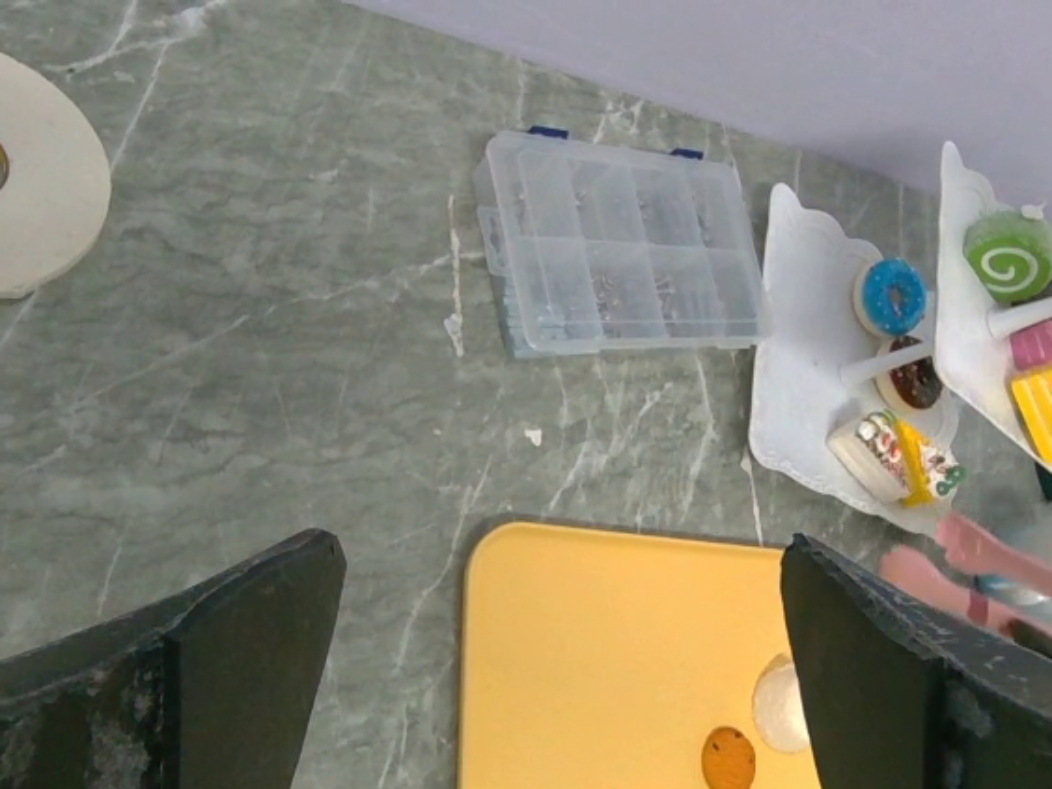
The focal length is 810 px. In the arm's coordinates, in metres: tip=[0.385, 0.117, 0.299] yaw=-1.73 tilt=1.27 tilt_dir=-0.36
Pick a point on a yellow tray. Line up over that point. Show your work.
Yellow tray: at (627, 638)
Going straight down, the gripper lands at: (254, 650)
Offset right in the picture ~ 0.216 m
Offset up in the picture ~ 0.018 m
Picture right, in the arm's axes = (cos(yaw), sin(yaw)) = (cos(-1.73), sin(-1.73)) = (-0.159, -0.987)
Picture up, in the arm's axes = (-sin(yaw), cos(yaw)) = (0.987, -0.159)
Move = offset right * picture right + offset up * picture up = 0.216 * (-0.159, -0.987) + 0.018 * (0.987, -0.159) = (-0.017, -0.216) m
New position = tip + move = (0.385, 0.117) + (-0.017, -0.216) = (0.368, -0.099) m
Length of the move = sqrt((-0.017)**2 + (-0.216)**2) = 0.217 m
Lined up before moving (within 0.02 m)? 0.217 >= 0.02, so no
